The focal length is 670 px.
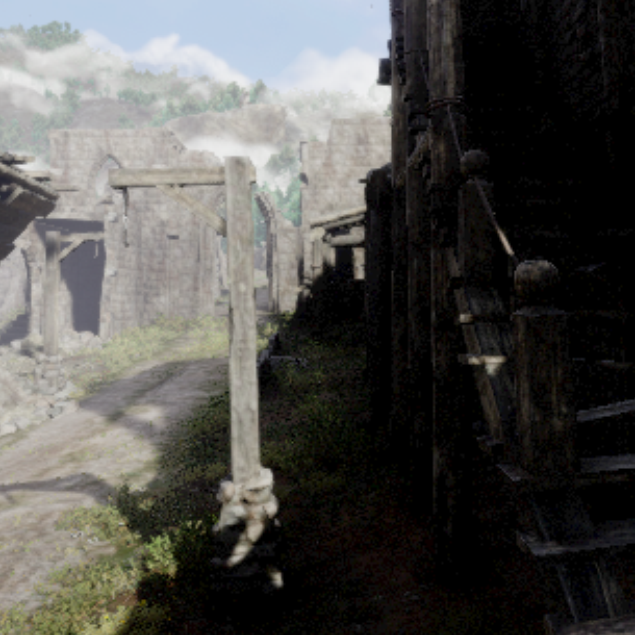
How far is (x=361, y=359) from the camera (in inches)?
920

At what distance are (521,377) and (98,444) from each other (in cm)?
1261

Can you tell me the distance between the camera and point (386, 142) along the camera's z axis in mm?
38062

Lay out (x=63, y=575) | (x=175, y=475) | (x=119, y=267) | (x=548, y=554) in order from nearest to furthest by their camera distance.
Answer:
(x=548, y=554) → (x=63, y=575) → (x=175, y=475) → (x=119, y=267)

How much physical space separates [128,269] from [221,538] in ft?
96.6

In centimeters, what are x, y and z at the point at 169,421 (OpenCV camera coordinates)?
(-312, 217, 1651)

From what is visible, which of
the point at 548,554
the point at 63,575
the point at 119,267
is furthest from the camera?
the point at 119,267

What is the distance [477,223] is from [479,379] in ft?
4.91

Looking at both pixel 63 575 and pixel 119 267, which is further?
pixel 119 267

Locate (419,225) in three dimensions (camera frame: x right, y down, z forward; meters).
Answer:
(1.55, -1.38, 9.69)

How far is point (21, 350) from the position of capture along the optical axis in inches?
1191

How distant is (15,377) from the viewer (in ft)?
70.0

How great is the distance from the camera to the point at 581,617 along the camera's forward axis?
362 centimetres

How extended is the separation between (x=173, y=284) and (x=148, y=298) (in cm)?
143

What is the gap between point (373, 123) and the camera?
125ft

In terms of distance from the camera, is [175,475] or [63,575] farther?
[175,475]

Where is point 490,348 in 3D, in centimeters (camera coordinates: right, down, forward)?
(141, 23, 531)

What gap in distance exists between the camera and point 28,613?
8034 mm

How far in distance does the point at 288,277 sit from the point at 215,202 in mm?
5817

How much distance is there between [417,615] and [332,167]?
3319cm

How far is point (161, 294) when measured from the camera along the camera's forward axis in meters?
38.1

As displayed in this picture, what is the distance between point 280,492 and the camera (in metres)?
11.1
